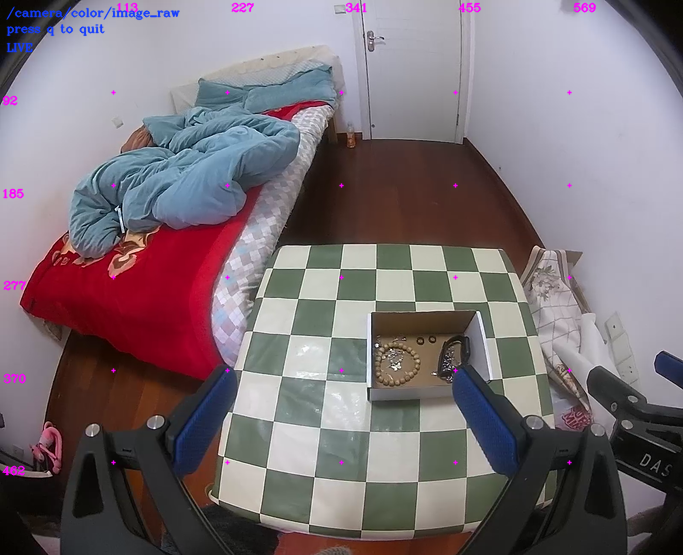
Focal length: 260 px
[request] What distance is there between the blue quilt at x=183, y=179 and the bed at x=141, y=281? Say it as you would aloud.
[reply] Eleven inches
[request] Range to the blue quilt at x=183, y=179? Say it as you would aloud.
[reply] Twenty-two inches
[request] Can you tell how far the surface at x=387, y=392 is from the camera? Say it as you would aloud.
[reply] Thirteen inches
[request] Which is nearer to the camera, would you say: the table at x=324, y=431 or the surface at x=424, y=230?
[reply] The table at x=324, y=431
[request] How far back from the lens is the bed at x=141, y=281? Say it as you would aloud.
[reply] Twenty inches
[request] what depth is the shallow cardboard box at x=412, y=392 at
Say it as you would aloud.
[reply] Thirteen inches
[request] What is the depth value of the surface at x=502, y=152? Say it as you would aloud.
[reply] Fifty-three inches
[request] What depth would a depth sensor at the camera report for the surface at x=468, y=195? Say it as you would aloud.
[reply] Fifty-eight inches
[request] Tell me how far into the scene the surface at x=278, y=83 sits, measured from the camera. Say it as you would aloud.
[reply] Sixty-two inches
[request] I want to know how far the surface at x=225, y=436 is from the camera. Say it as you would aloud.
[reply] Fourteen inches
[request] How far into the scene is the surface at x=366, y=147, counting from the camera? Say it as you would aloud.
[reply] Seventy-nine inches
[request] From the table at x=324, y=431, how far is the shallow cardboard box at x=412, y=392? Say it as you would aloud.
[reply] Six inches
